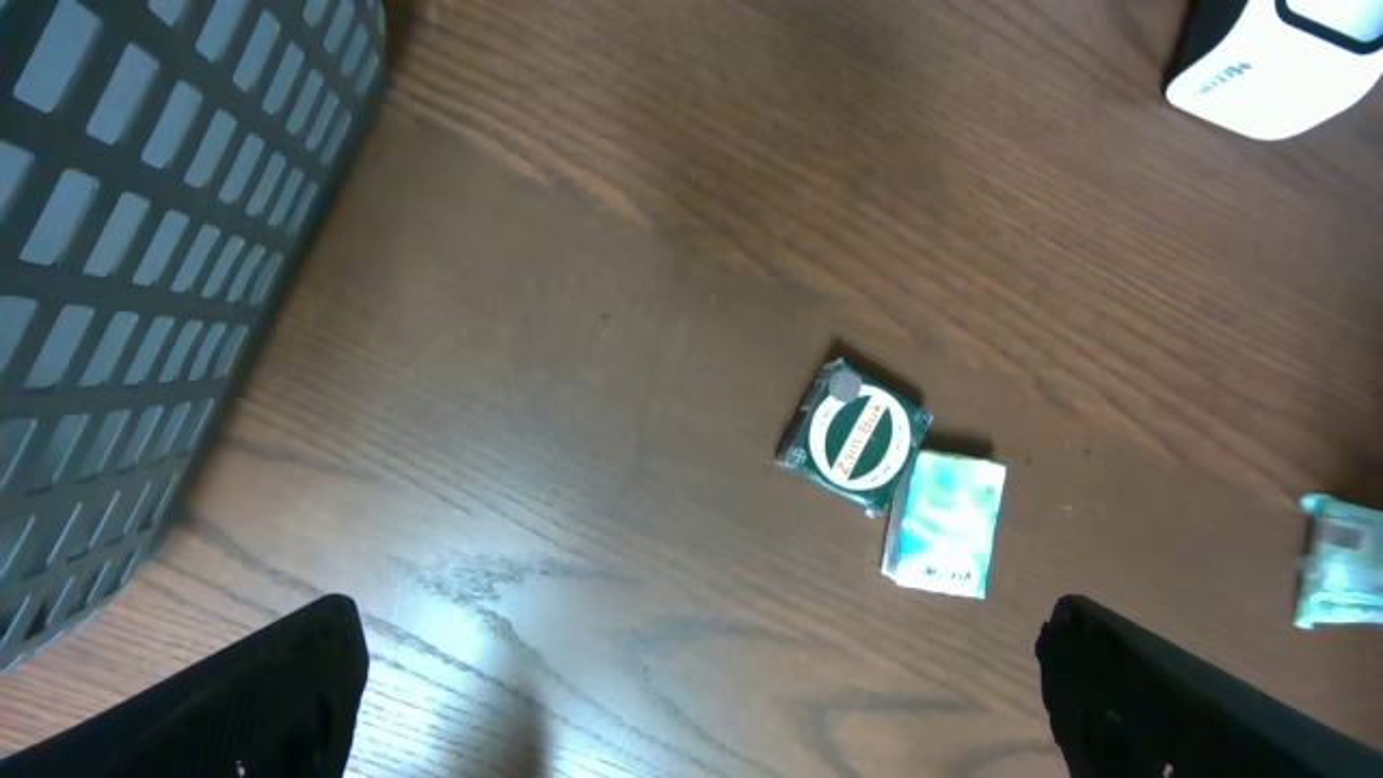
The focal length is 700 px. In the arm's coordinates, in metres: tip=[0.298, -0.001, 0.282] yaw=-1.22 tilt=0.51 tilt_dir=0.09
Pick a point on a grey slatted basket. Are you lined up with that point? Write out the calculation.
Grey slatted basket: pixel (189, 106)
Spot straight below the gripper: (618, 470)
Gap right in the image ~ -0.139 m
Gap up in the image ~ 0.122 m
Image right, in the arm's axes = (cos(yaw), sin(yaw)) = (cos(-1.22), sin(-1.22)) = (0.344, -0.939)
Image up, in the arm's axes = (-sin(yaw), cos(yaw)) = (0.939, 0.344)
Move = gap right * image right + gap up * image up = -0.139 * (0.344, -0.939) + 0.122 * (0.939, 0.344) = (0.067, 0.172) m
Target = tip + move = (0.298, -0.001) + (0.067, 0.172) = (0.365, 0.171) m
Distance to move = sqrt(0.067**2 + 0.172**2) = 0.185 m
Lined up (within 0.02 m)? 0.185 >= 0.02, so no
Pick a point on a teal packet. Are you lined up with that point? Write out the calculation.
Teal packet: pixel (938, 547)
Spot straight below the gripper: (618, 470)
Gap right in the image ~ 0.170 m
Gap up in the image ~ -0.038 m
Image right, in the arm's axes = (cos(yaw), sin(yaw)) = (cos(-1.22), sin(-1.22)) = (0.344, -0.939)
Image up, in the arm's axes = (-sin(yaw), cos(yaw)) = (0.939, 0.344)
Move = gap right * image right + gap up * image up = 0.170 * (0.344, -0.939) + (-0.038) * (0.939, 0.344) = (0.023, -0.173) m
Target = tip + move = (0.298, -0.001) + (0.023, -0.173) = (0.321, -0.174) m
Distance to move = sqrt(0.023**2 + (-0.173)**2) = 0.175 m
Lined up (within 0.02 m)? 0.175 >= 0.02, so no
